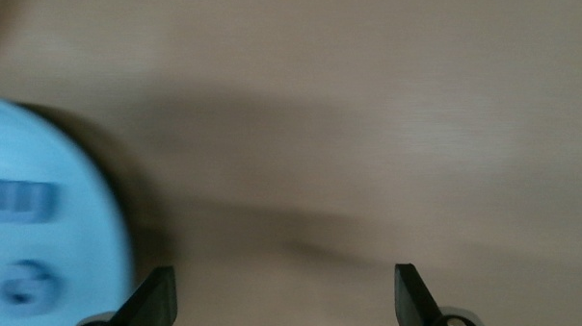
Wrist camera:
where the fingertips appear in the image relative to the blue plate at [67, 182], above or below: Below.
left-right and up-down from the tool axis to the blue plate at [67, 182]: Left: 12.9 cm / up: 2.7 cm.
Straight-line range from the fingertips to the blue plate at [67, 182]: 14.2 cm.
